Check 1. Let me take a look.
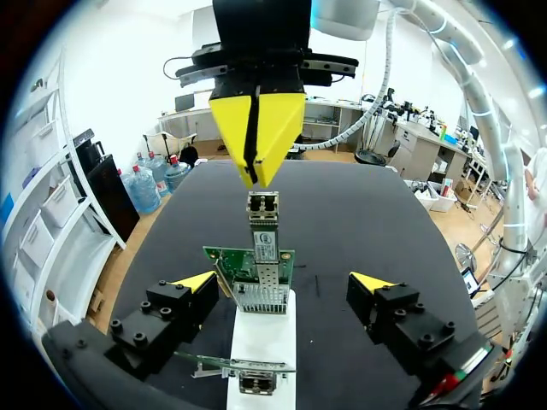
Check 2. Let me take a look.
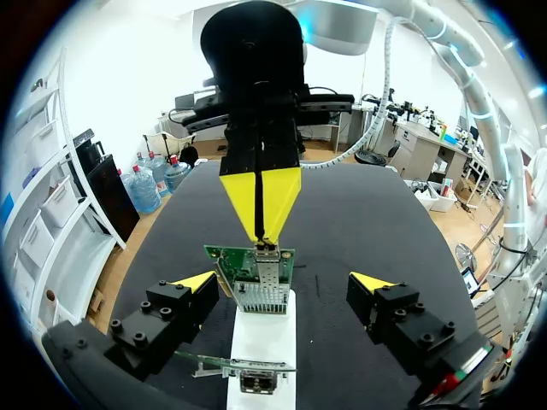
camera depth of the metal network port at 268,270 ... 5.1 in
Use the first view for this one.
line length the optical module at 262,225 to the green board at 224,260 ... 1.9 in
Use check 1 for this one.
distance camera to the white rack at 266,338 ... 7.2 in
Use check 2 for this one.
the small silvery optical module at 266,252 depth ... 4.6 in
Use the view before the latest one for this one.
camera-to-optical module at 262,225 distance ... 4.2 in
